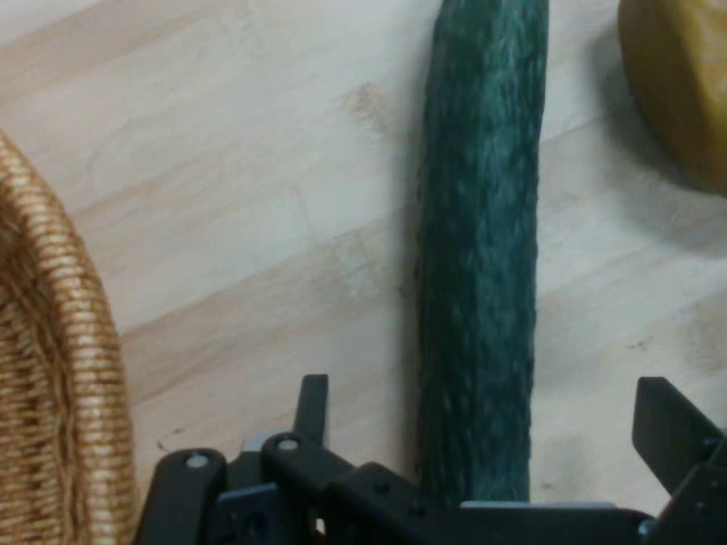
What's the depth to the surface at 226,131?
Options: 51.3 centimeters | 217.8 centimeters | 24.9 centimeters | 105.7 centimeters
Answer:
24.9 centimeters
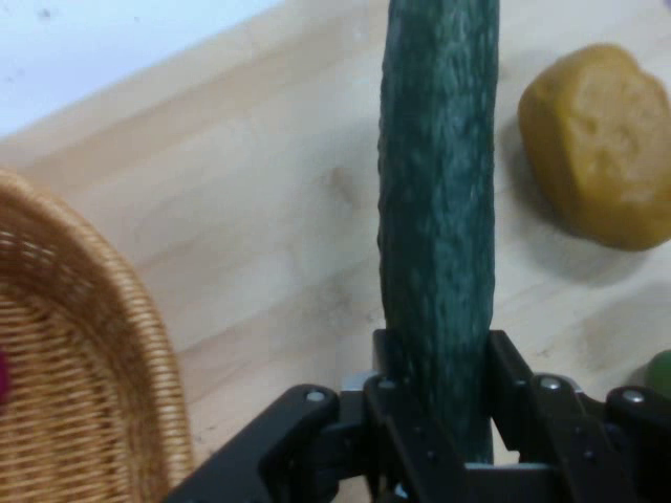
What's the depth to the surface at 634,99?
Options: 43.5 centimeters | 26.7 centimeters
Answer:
26.7 centimeters
